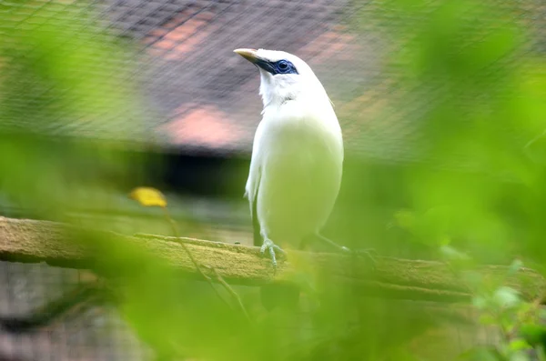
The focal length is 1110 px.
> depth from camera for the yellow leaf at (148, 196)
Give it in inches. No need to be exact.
36 inches
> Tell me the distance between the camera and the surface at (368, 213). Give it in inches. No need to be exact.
34 inches
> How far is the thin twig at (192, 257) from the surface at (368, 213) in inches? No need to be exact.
6 inches
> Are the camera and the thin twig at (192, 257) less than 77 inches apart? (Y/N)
Y
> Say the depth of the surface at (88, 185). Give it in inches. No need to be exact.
35 inches
